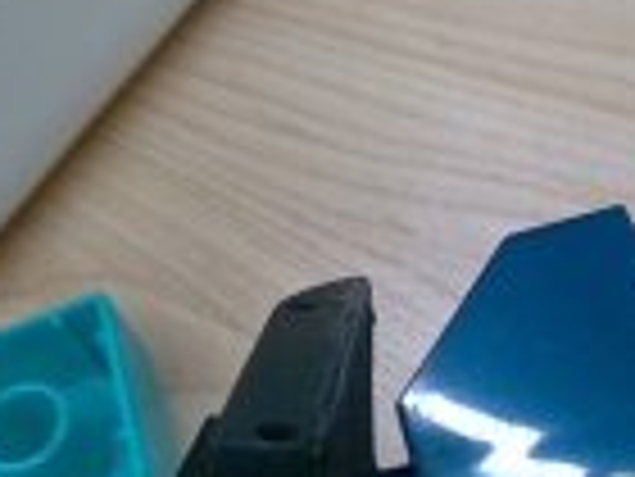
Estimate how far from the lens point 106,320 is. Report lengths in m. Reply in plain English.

Measured from the camera, point 106,320 is 0.142 m away.

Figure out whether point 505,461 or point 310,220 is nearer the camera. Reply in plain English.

In the comparison between point 310,220 and point 505,461, the closer to the camera is point 505,461.

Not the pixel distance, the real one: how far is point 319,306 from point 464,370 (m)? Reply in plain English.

A straight line from point 319,306 to point 464,370 would be 0.016 m long.

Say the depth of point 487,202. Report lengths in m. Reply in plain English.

In this image, the depth of point 487,202 is roughly 0.169 m.

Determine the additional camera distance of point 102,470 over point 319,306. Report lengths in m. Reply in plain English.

Point 102,470 is more remote from the camera than point 319,306 by 0.038 m.

